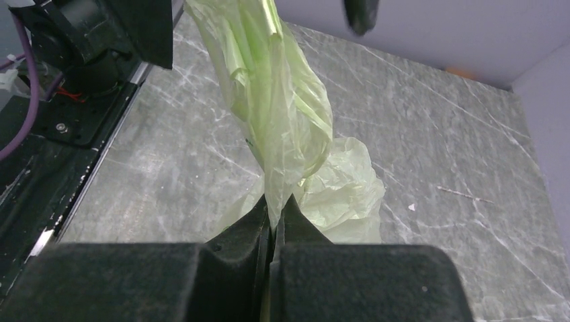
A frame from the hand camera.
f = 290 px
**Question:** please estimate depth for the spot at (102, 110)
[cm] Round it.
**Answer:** Its depth is about 39 cm.

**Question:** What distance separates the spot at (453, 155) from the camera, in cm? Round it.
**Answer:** It's 51 cm away.

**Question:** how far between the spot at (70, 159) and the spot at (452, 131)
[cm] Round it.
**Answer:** Somewhere around 60 cm.

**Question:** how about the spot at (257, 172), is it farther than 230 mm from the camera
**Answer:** yes

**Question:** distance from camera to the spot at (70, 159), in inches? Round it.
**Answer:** Around 14 in.

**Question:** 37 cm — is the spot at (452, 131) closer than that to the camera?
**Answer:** no

